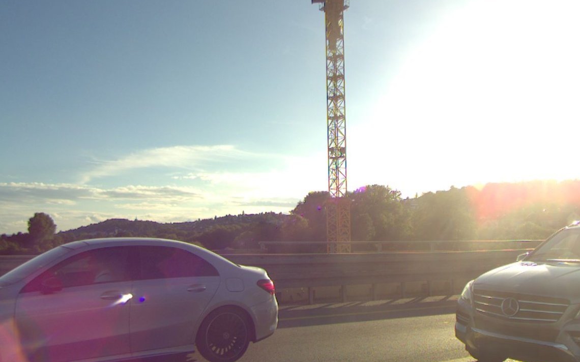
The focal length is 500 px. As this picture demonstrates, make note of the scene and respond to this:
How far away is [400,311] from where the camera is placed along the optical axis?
32.7 feet

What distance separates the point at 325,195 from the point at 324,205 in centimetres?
123

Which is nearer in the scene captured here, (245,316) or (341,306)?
(245,316)

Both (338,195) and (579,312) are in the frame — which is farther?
(338,195)

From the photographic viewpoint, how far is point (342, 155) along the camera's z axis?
6464 centimetres

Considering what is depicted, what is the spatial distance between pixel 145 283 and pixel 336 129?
61.4 m

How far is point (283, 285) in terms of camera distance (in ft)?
20.2

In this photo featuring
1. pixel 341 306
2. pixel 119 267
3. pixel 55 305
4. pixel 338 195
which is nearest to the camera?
pixel 55 305

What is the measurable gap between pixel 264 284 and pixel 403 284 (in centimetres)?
913

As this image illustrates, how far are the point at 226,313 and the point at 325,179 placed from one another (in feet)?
195

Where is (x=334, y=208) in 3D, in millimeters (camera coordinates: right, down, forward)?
(5484, 3324, 62798)

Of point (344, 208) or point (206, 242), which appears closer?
point (206, 242)

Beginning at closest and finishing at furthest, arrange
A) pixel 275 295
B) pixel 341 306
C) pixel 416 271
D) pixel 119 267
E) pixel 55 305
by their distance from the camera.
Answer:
pixel 55 305, pixel 119 267, pixel 275 295, pixel 341 306, pixel 416 271

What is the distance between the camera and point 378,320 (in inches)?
345

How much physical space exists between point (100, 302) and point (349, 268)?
7.94 m

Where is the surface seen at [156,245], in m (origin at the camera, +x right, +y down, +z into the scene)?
(-1.53, 0.71, 5.63)

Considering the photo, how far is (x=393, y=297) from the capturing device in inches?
489

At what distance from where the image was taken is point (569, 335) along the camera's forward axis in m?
5.43

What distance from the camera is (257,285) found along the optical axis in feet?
19.7

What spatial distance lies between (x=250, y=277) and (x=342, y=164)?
5905cm

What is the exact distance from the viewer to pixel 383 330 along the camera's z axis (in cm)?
783

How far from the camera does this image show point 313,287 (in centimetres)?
646

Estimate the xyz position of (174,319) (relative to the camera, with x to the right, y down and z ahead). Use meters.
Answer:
(-1.28, 1.45, 5.33)
